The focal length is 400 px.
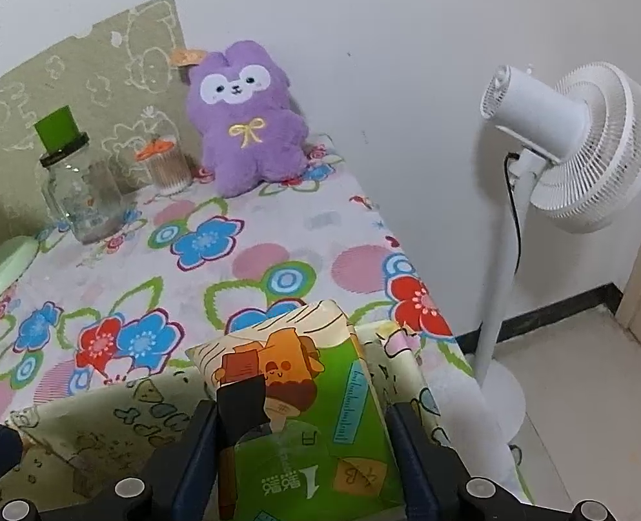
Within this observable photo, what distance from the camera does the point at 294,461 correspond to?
94 mm

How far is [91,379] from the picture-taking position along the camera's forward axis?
0.281m

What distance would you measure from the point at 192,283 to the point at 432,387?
0.773ft

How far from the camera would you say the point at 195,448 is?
8.5 cm

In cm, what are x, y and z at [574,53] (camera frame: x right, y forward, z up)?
(49.5, 58.7, 42.4)

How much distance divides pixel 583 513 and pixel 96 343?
368 millimetres

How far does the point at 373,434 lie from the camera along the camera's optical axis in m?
0.098

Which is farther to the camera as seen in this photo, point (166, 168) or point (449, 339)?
point (166, 168)

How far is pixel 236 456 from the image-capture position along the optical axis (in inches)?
3.78

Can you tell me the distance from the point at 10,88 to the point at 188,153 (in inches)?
12.93

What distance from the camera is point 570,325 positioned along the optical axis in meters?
1.070

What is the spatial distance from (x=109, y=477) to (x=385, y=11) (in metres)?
0.645

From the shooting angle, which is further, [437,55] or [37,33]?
[437,55]

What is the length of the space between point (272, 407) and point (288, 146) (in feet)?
1.350

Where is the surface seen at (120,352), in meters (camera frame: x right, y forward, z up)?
(-0.170, 0.301, -0.075)

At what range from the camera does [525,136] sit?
19.90 inches

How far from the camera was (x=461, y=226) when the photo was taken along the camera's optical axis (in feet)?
2.557

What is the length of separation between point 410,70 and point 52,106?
561mm

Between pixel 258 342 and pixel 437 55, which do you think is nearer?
pixel 258 342

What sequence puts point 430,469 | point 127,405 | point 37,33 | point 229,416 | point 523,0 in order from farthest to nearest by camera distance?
point 523,0 → point 37,33 → point 127,405 → point 229,416 → point 430,469

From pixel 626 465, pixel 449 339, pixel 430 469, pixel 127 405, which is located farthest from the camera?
pixel 626 465

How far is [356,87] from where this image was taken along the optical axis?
1.911ft

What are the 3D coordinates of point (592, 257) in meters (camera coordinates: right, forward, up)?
(0.782, 0.955, 0.033)
